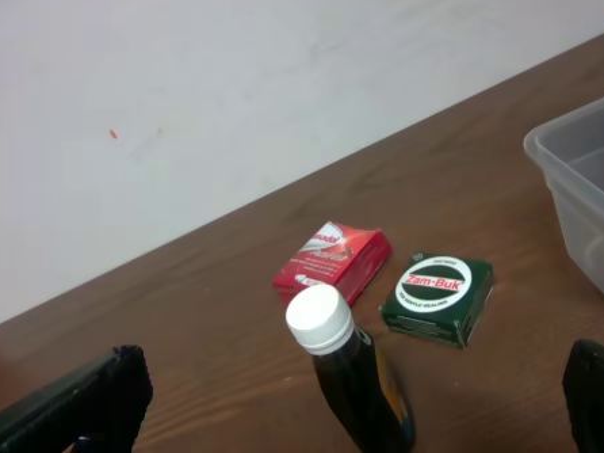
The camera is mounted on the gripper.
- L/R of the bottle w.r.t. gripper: Right
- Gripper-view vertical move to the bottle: Down
